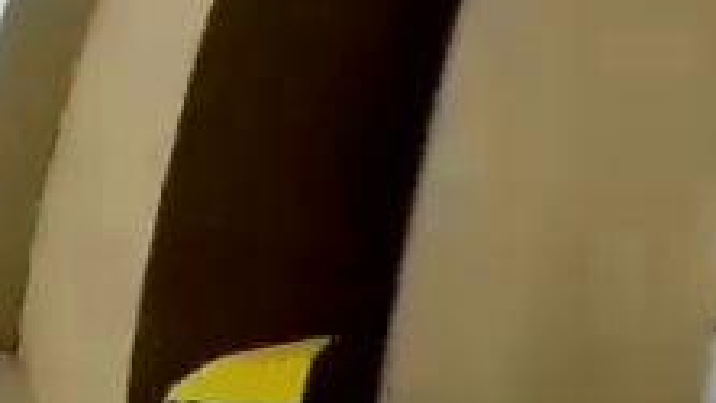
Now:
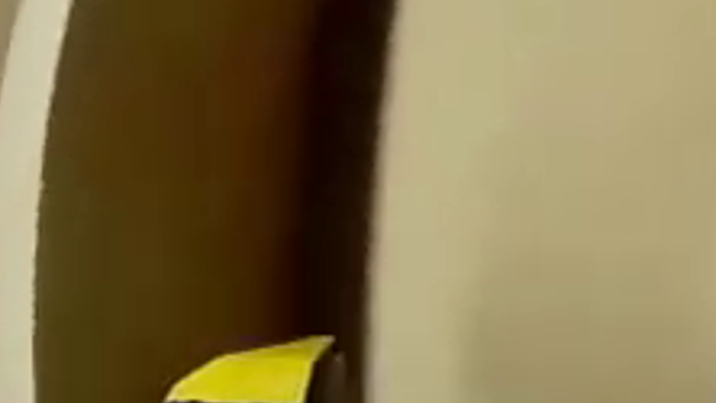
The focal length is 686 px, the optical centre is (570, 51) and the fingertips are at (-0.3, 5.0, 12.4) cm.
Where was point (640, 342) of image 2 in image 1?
[633, 292]
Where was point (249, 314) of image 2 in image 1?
[302, 252]
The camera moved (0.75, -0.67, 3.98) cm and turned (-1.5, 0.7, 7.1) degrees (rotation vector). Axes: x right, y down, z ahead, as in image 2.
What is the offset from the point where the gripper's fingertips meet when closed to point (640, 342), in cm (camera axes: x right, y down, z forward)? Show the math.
Match in image 1: (633, 292)
Lens distortion: too large to triangulate
Depth ≈ 15.2 cm
Right of the camera ≈ 1.6 cm
Down from the camera ≈ 6.9 cm
From the fingertips = (right, down, depth) − fingertips = (1.6, 6.9, 15.2) − (-0.3, 5.0, 12.4) = (1.9, 1.9, 2.8) cm
Would closing now pinch that exact spot? no
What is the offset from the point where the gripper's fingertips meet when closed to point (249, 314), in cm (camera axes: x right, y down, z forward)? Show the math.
Match in image 1: (302, 252)
Lens distortion: too large to triangulate
Depth ≈ 14.4 cm
Right of the camera ≈ -7.8 cm
Down from the camera ≈ 6.4 cm
From the fingertips = (right, down, depth) − fingertips = (-7.8, 6.4, 14.4) − (-0.3, 5.0, 12.4) = (-7.5, 1.4, 2.0) cm
Would closing now pinch that exact spot? no
